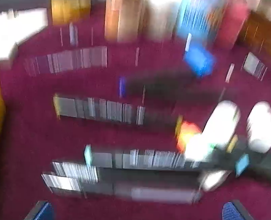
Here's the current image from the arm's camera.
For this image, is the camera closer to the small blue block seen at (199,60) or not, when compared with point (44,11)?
Yes.

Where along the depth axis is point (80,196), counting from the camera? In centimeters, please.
15.7cm.

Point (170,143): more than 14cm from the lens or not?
Yes.

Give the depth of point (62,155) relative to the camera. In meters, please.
0.180m.

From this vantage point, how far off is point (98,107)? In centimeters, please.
21.7cm.

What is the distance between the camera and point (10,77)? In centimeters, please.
24.3cm.

